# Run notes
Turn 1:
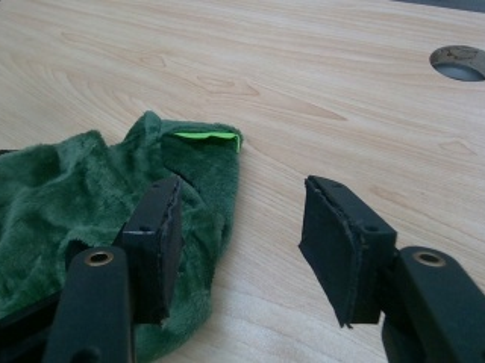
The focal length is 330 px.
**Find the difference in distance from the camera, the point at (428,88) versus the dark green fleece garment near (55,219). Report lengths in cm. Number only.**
8.1

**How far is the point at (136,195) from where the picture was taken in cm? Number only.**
19.7

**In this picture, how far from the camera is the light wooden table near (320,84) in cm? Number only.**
27.6

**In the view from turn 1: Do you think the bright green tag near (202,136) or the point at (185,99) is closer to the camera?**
bright green tag near (202,136)

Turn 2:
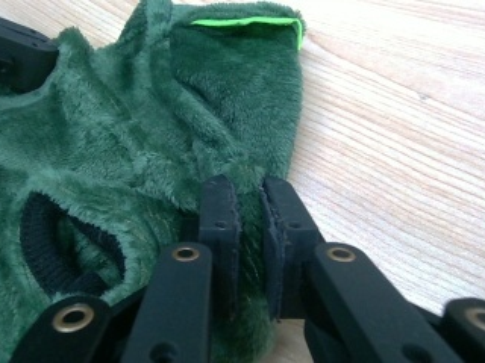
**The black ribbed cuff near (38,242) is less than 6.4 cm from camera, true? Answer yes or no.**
no

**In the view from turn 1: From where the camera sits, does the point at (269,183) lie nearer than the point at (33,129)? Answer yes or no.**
yes

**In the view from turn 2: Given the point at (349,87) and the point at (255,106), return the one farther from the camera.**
point at (349,87)

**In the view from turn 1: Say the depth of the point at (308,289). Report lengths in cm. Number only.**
17.7

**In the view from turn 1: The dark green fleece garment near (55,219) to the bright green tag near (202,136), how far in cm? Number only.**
10.1

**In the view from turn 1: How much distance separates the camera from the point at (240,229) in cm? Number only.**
20.0

